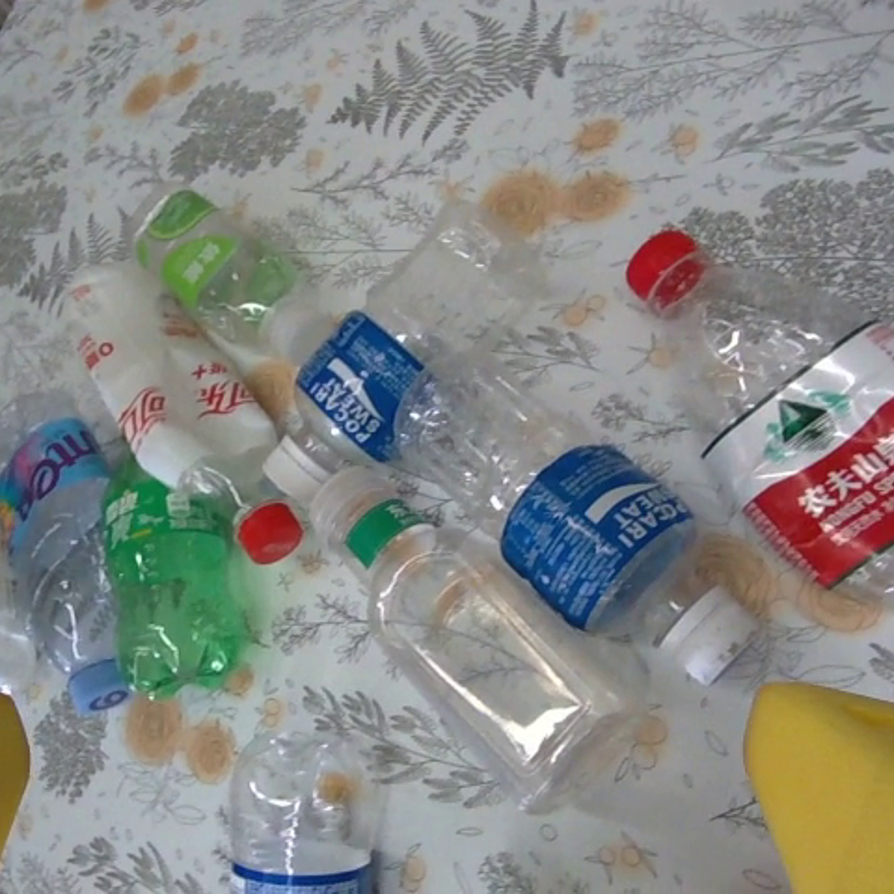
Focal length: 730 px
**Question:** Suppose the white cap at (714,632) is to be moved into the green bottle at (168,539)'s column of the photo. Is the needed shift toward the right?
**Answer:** No.

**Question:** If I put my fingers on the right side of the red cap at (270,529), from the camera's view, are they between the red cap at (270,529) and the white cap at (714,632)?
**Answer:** Yes.

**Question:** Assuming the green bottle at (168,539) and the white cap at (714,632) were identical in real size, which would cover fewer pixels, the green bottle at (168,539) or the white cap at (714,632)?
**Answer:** The green bottle.

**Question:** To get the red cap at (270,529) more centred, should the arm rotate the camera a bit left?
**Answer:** Yes.

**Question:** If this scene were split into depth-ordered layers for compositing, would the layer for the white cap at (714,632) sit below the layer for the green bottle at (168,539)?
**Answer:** No.

